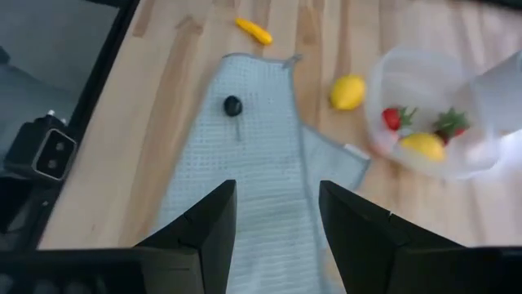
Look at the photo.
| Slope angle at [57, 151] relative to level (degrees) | 86° |
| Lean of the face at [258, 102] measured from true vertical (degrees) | 87° |
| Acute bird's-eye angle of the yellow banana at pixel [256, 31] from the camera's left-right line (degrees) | 37° |
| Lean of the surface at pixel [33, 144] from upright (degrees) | 85° |
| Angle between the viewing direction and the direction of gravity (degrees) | 23° |
